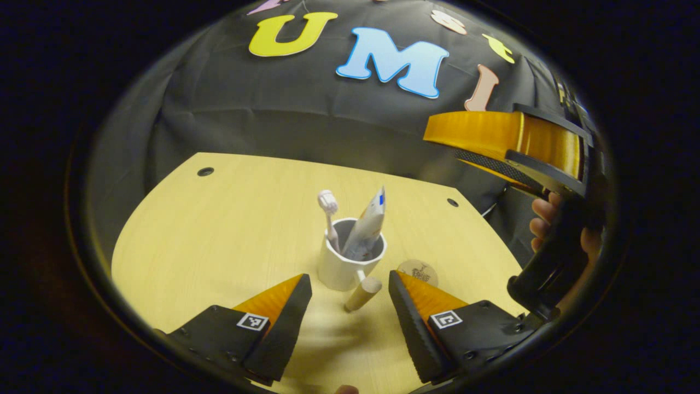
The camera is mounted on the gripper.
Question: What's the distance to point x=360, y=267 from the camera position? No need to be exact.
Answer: 8 in.

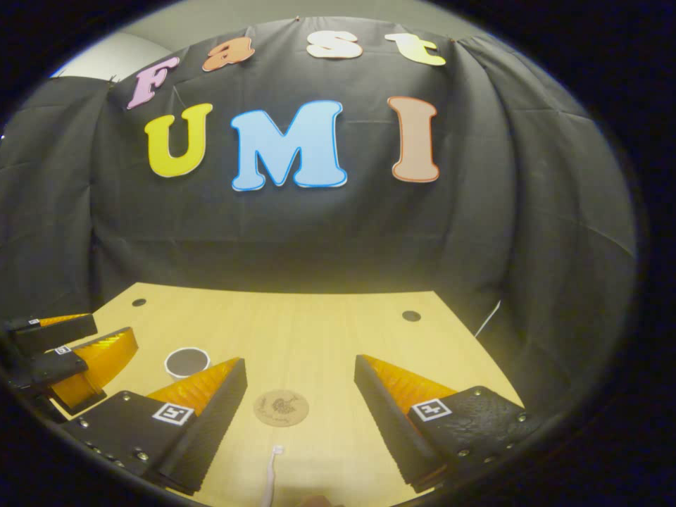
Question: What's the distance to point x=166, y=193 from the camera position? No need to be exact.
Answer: 25 in.

